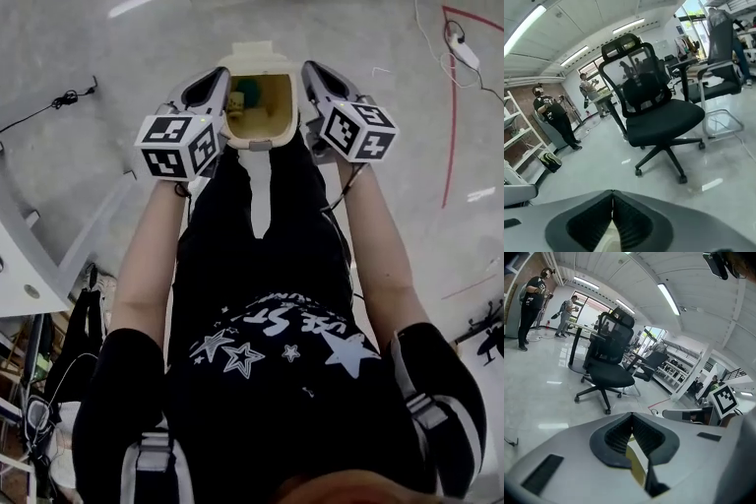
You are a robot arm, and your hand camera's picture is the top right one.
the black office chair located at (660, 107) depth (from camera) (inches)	35.3
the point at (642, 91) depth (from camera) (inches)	37.3
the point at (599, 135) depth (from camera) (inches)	92.5
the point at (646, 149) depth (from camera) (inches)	47.2
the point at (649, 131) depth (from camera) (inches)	24.3
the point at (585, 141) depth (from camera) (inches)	96.3
